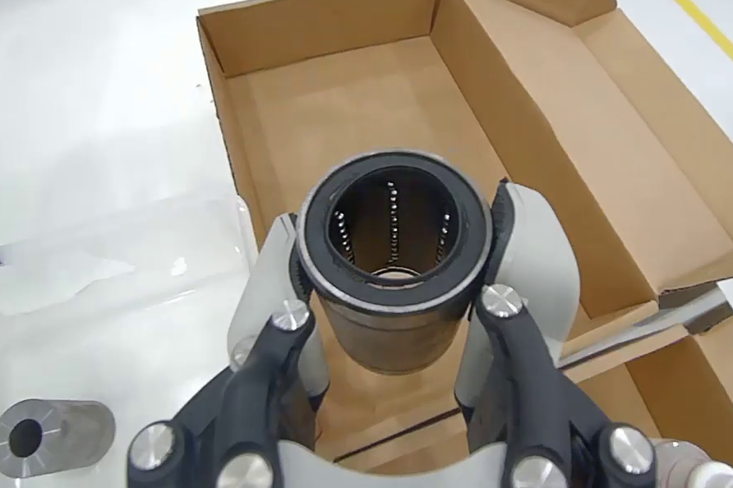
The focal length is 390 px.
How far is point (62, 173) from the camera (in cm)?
29.9
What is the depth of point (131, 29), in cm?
36.9
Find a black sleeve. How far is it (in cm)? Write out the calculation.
Position in the image: (391, 297)
Opposite edges: (318, 295), (490, 218)
Span in pixels = sqrt((490 - 318)^2 + (295 - 218)^2) = 188 px
True span: about 5.1 cm
Distance from the camera = focal length * true span / span in pixels = 390 * 5.1 / 188 = 10.6 cm
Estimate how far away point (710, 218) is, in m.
0.357
